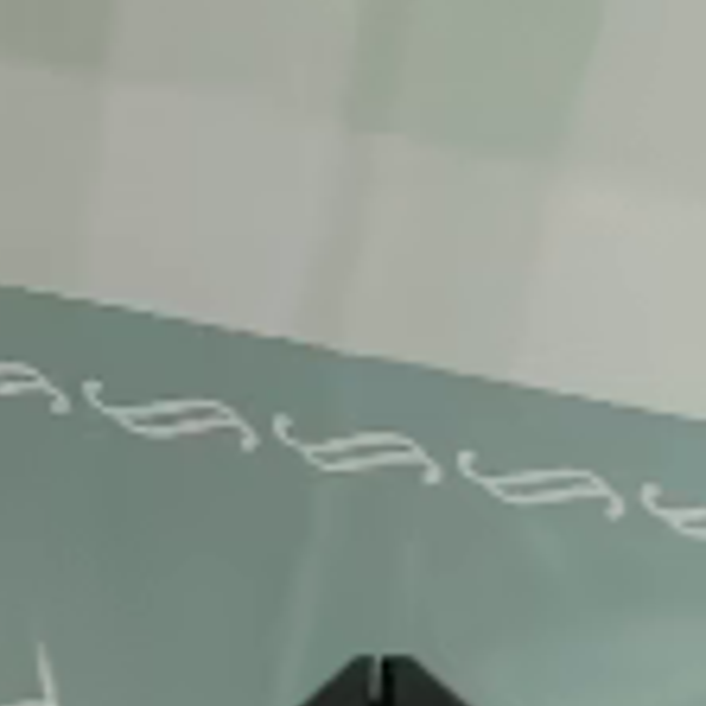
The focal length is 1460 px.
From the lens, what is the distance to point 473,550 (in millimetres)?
297

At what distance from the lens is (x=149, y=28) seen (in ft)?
0.85

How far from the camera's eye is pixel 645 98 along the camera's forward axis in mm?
262

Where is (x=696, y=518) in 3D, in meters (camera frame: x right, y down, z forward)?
(0.070, 0.034, 0.294)

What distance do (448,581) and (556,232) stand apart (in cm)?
7.7

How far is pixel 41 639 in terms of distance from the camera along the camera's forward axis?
1.003 feet

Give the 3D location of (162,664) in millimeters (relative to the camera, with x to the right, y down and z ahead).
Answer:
(-41, 66, 308)

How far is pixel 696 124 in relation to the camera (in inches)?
10.39

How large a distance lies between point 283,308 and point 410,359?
0.087 ft

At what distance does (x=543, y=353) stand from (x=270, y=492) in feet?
0.20

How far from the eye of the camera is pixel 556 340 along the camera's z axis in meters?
0.28

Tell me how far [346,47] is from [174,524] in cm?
10.2

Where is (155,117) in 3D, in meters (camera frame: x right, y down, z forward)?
(-0.036, -0.042, 0.265)

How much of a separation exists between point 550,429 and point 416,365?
3.0cm

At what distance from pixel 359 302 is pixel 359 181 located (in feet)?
0.08

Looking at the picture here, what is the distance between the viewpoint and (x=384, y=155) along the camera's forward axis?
0.876ft

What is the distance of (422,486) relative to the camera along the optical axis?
292 mm

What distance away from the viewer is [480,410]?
0.939 ft
